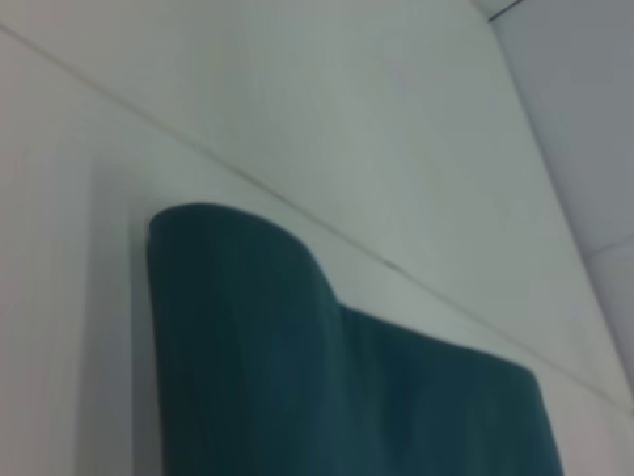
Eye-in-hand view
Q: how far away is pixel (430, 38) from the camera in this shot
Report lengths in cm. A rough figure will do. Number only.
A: 83
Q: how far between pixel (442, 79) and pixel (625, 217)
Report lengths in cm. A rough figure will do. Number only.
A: 30
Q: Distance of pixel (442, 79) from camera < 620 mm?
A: no
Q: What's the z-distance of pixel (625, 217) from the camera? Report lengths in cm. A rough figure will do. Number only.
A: 94
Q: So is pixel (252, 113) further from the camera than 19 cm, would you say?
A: yes
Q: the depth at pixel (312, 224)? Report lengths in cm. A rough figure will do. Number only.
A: 44
